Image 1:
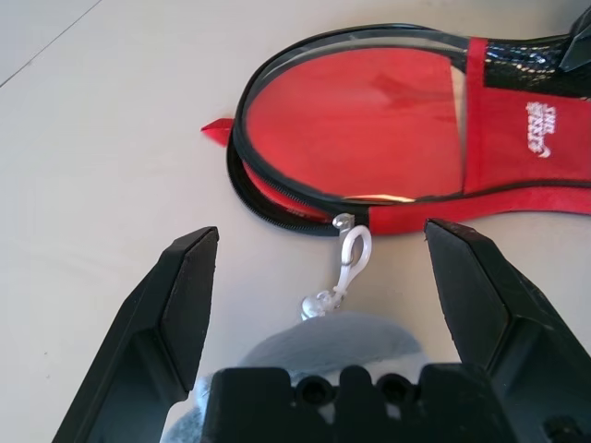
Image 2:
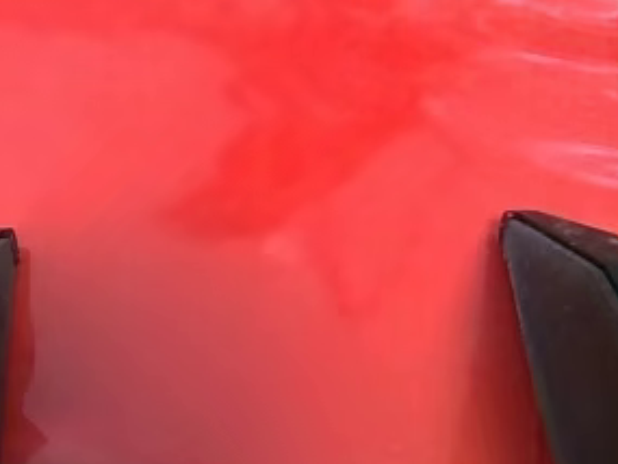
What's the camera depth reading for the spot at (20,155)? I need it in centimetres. 12.9 cm
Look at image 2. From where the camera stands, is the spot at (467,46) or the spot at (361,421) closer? the spot at (361,421)
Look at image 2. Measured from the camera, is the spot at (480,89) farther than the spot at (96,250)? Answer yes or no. yes
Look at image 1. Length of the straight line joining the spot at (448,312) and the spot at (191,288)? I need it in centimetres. 7.3 cm
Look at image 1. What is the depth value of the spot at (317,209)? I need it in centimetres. 22.6 cm
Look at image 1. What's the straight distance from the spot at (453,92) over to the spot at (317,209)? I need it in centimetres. 13.1 cm
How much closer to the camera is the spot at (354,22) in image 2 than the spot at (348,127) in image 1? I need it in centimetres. 10.6 cm
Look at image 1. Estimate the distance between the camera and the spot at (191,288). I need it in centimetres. 9.7 cm
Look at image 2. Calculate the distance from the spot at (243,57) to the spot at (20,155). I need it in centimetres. 4.0 cm
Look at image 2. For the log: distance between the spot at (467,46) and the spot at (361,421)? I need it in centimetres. 6.7 cm
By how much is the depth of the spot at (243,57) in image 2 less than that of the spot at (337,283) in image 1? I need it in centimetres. 6.8 cm
